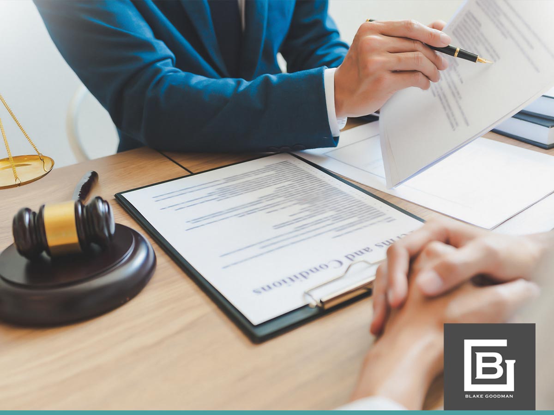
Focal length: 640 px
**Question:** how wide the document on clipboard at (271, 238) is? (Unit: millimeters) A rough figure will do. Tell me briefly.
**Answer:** About 189 mm, judging by the image.

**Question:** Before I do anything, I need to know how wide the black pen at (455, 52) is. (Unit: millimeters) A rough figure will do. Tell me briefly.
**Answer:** Around 12 mm across.

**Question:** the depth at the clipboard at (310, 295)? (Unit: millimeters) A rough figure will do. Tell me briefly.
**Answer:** Roughly 551 mm.

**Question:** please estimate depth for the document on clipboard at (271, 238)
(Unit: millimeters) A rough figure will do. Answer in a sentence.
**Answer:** I'd estimate 638 mm.

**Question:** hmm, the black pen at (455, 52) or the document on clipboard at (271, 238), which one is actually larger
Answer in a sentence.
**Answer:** The document on clipboard is the bigger object.

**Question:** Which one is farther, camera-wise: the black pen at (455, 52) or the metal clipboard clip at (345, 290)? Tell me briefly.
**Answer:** Probably the black pen.

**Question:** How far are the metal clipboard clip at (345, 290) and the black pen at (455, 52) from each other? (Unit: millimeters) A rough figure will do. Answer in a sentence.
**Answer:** It's about 352 mm.

